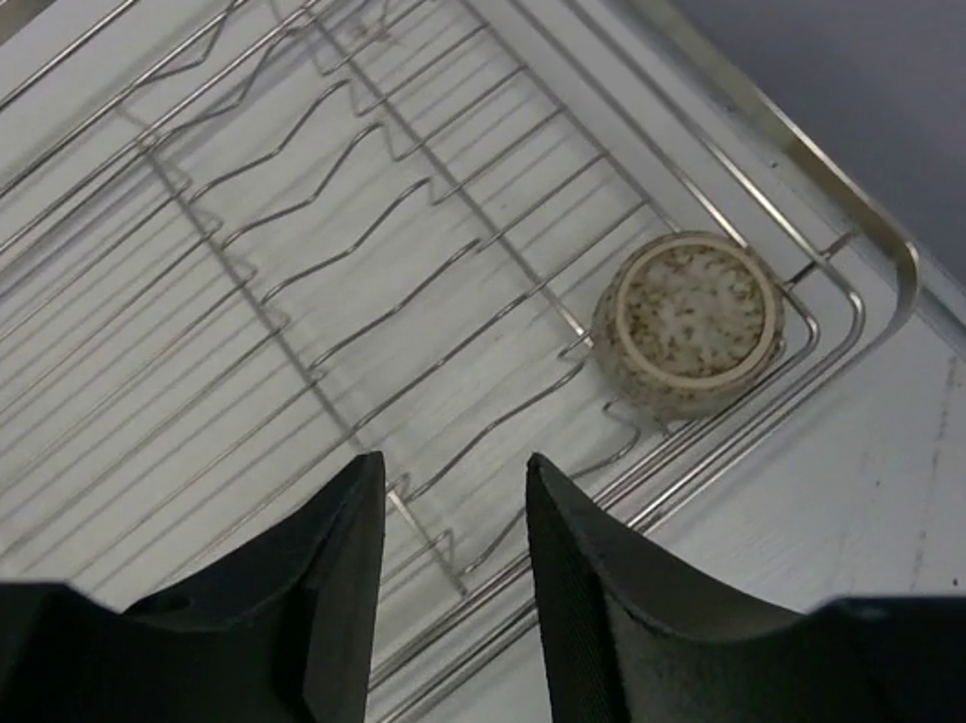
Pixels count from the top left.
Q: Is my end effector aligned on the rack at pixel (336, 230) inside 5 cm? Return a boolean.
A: false
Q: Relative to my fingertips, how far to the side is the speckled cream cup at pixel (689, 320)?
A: right 8.8 cm
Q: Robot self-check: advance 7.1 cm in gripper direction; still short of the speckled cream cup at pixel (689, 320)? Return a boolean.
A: true
